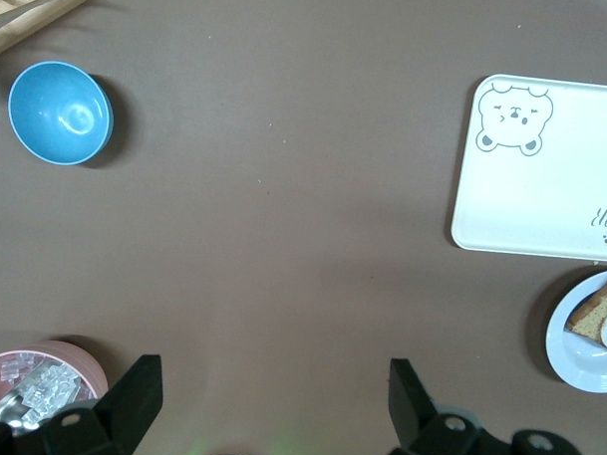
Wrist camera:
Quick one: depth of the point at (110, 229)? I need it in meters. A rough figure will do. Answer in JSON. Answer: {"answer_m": 0.60}
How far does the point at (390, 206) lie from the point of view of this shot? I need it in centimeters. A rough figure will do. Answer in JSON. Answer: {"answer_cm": 61}
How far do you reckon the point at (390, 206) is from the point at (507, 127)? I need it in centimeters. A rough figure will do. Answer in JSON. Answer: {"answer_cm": 21}
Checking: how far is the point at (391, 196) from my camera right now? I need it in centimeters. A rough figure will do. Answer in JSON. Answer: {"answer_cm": 61}
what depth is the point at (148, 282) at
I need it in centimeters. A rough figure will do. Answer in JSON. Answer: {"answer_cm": 62}
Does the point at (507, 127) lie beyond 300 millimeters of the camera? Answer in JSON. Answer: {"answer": true}
